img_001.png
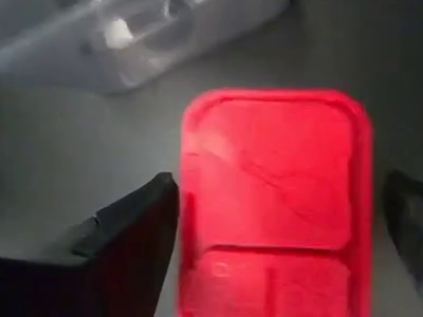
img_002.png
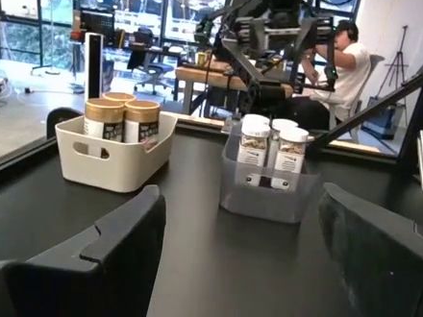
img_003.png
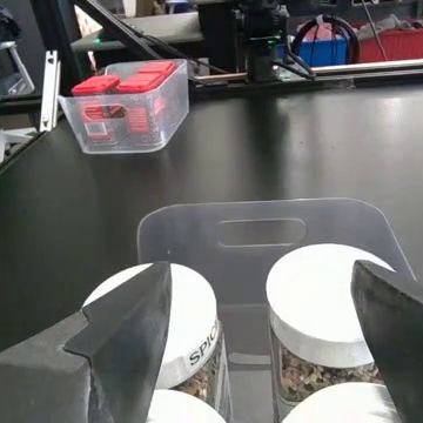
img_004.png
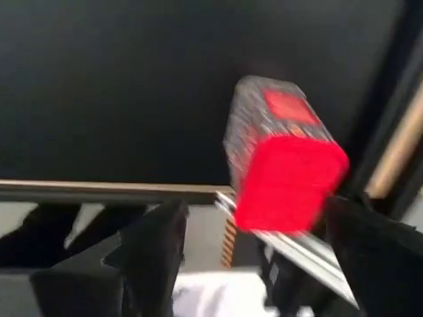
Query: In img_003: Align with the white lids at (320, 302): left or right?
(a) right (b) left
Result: a
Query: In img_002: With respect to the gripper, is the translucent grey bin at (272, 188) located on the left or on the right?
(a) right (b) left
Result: a
